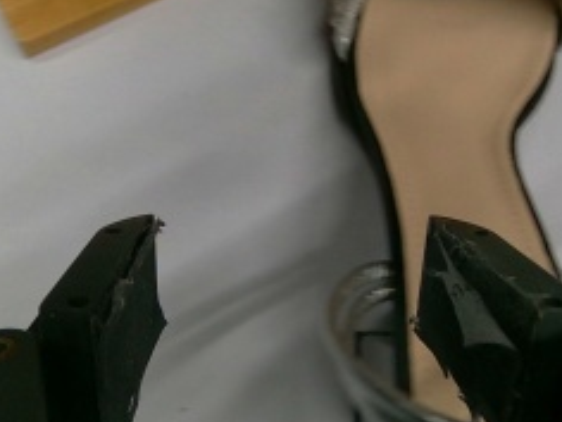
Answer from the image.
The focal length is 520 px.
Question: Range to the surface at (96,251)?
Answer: It's 8.5 cm away.

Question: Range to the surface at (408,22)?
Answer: It's 20.3 cm away.

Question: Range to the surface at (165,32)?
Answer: It's 20.5 cm away.

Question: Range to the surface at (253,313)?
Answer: It's 18.2 cm away.

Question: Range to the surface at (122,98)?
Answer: It's 19.5 cm away.

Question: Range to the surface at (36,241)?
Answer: It's 17.7 cm away.

